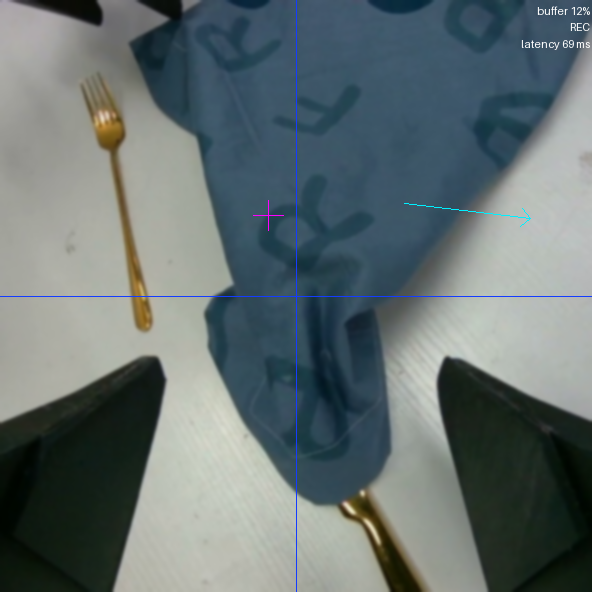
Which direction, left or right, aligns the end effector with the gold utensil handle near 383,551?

right

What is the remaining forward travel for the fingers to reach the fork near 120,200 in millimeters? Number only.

210

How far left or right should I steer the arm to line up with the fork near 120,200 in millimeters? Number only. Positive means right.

-132

